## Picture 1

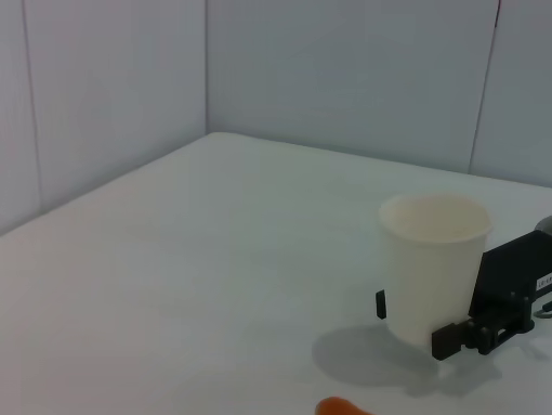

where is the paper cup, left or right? right
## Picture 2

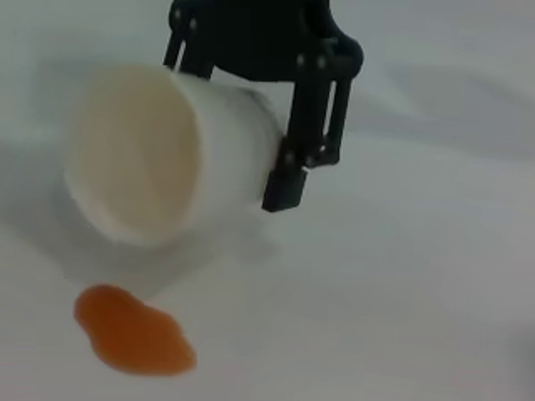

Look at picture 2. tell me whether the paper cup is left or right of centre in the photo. left
